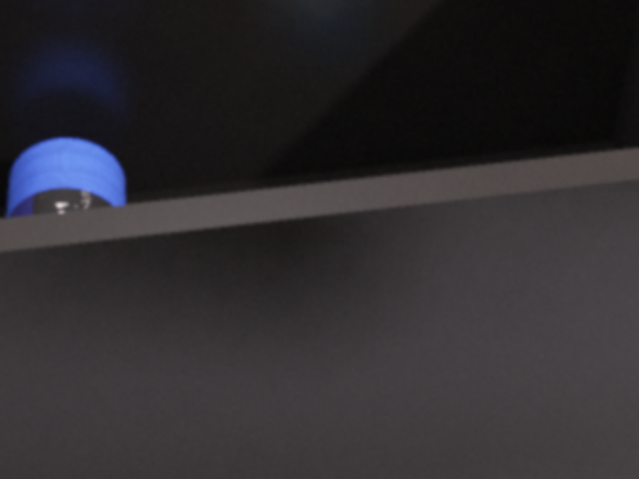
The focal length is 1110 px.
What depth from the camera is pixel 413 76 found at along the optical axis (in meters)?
0.611

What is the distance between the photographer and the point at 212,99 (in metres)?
0.601

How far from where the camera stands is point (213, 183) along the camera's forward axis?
0.639 m

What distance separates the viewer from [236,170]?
0.636 meters

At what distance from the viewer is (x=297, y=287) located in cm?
30.1

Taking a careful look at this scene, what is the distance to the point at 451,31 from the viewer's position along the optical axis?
0.596m

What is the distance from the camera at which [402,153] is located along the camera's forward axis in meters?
0.646

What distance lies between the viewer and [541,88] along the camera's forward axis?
2.066 ft

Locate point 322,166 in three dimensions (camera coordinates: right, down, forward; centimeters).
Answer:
(0.2, -4.2, 64.3)

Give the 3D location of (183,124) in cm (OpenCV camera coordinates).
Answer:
(-7.4, -6.3, 60.9)

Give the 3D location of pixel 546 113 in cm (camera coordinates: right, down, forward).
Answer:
(13.1, -7.3, 64.2)

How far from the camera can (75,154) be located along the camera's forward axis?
1.857ft
